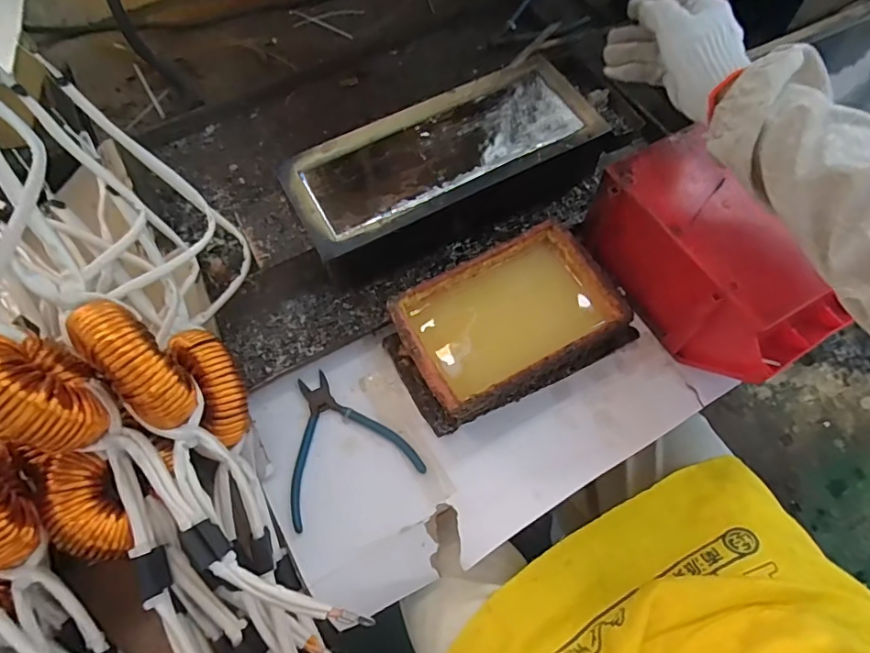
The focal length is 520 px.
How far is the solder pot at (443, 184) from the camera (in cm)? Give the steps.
Edges: (305, 232), (592, 105)
Real size ≈ 35.4 cm
Size in the image = √((592 - 305)² + (232 - 105)²) = 314 px
Depth = focal length × real size / size in the image = 520 × 35.4 / 314 = 58.6 cm
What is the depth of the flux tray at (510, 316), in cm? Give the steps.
Edges: (399, 376), (606, 274)
Real size ≈ 22.8 cm
Size in the image = √((606 - 399)² + (376 - 274)²) = 231 px
Depth = focal length × real size / size in the image = 520 × 22.8 / 231 = 51.3 cm
